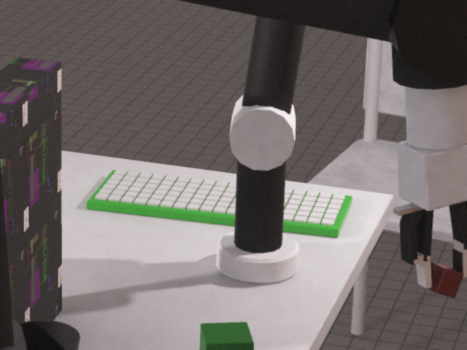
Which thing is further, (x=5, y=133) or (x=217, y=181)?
(x=217, y=181)

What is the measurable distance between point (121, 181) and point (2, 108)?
2.130ft

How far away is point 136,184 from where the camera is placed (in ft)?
8.030

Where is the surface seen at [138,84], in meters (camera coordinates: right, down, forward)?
(-0.304, -0.288, 5.445)

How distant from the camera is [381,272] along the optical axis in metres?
4.145

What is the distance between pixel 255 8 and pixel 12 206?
45.6 cm

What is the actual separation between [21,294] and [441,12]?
0.641m

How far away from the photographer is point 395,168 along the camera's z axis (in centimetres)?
351.5

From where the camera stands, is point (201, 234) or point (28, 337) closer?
point (28, 337)

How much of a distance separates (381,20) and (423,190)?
17.7 centimetres

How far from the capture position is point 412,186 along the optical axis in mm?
1636

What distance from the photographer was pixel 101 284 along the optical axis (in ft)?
7.107

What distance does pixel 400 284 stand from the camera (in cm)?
408.5

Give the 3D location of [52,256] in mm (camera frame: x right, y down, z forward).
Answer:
(-216, 97, 2026)

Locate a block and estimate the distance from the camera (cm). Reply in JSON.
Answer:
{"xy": [446, 280], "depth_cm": 167.2}

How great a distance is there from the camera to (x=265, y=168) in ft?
6.989

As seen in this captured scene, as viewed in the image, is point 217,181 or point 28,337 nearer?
point 28,337

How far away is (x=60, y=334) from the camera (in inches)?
72.34
